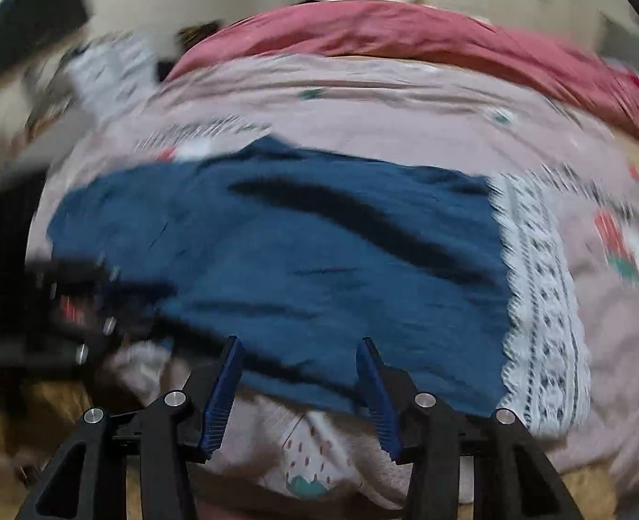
> Which one is closer up, the spot at (470,121) or the spot at (524,162)?
[a] the spot at (524,162)
[b] the spot at (470,121)
[a] the spot at (524,162)
> Say how far the spot at (502,359) is from the spot at (463,170).
[a] 20 centimetres
[b] 12 centimetres
[a] 20 centimetres
> How much greater is the camera distance to the spot at (463,170) than to the spot at (101,256)?
[a] 2 centimetres
[b] 4 centimetres
[c] 1 centimetre
[b] 4 centimetres
